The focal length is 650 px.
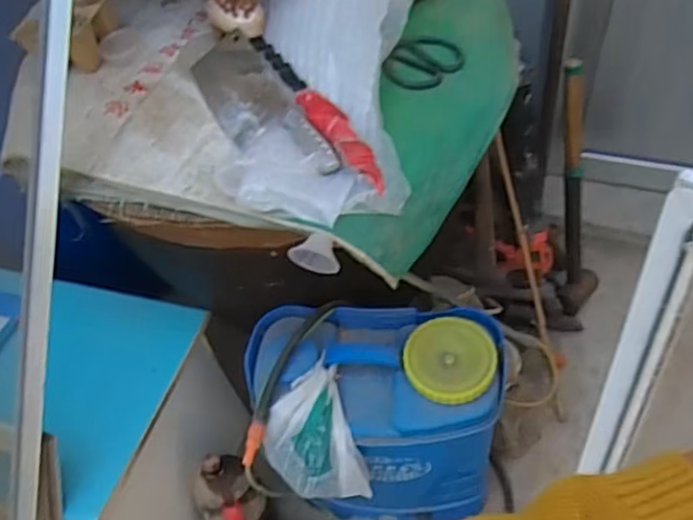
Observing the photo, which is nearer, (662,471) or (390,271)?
(662,471)

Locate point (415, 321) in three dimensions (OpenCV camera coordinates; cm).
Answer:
(10.3, 9.3, 97.7)

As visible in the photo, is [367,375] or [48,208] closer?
[48,208]

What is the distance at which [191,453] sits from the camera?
1.14 m

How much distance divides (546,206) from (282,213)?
2.934 ft

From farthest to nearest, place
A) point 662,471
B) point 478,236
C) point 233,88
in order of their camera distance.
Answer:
point 478,236
point 233,88
point 662,471

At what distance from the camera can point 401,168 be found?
77.5cm

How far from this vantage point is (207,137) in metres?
0.83

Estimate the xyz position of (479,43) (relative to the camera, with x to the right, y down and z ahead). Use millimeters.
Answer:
(179, -291, 879)

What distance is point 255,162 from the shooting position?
0.75 meters

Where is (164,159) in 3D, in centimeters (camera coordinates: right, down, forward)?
(-22.8, -12.6, 82.0)

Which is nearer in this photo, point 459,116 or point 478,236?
point 459,116

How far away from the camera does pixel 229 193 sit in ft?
2.46

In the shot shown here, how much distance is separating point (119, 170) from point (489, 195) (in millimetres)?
755

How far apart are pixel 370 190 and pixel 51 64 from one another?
1.333 ft

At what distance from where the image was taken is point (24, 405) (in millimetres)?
834

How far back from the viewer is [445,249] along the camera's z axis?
54.58 inches

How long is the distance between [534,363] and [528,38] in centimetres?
63.0

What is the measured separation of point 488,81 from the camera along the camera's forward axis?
84.6cm

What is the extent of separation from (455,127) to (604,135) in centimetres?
87.1

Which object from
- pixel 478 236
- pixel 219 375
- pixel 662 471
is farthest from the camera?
pixel 478 236

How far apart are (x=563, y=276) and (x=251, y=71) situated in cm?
85.9

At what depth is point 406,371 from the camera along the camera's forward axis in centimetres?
89.5
